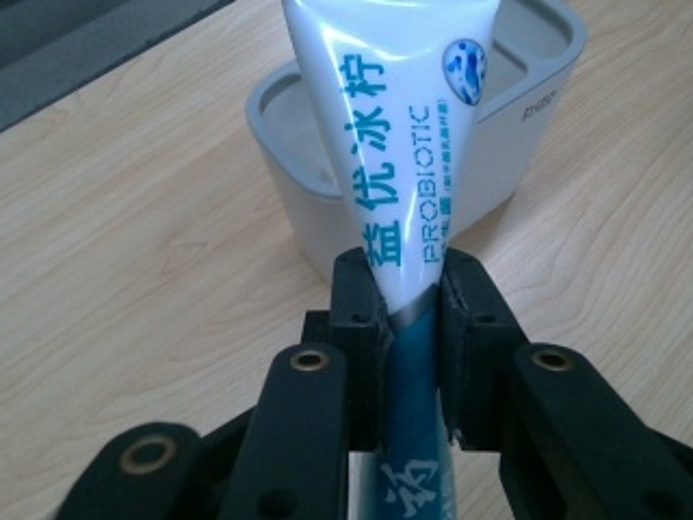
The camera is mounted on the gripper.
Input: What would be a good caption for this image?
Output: A tube held in a black gripper above a wood-grain surface.
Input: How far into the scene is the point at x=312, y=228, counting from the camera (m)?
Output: Approx. 0.218 meters
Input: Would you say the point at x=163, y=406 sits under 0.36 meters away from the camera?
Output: Yes
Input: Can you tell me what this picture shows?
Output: A black two-fingered gripper holds a white and blue tube with teal Chinese characters and the word PROBIOTIC on it, in front of a pale grey holder on a light wood-grain surface.
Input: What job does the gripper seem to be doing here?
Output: It seems to be picking up or placing a tube near a pale holder.
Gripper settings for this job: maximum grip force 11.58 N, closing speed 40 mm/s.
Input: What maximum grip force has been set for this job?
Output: The maximum grip force is set to 11.58 N.
